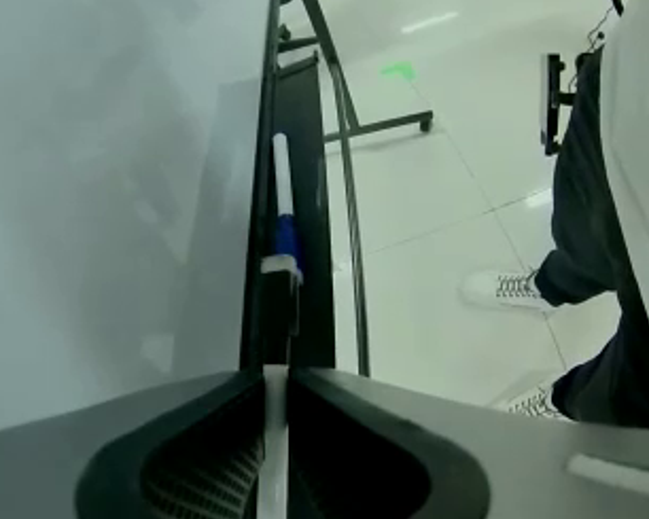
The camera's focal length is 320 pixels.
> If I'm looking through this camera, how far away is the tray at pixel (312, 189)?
19.9 centimeters
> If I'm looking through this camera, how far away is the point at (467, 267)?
96.7 centimeters
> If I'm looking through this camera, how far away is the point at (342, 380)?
10.4 centimeters
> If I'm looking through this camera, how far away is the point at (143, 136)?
10.4 centimeters
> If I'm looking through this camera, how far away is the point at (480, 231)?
99.6 centimeters
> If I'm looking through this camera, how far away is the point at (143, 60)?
10.4 centimeters
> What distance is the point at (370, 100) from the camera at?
132.7 centimeters
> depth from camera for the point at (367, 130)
120.1 centimeters
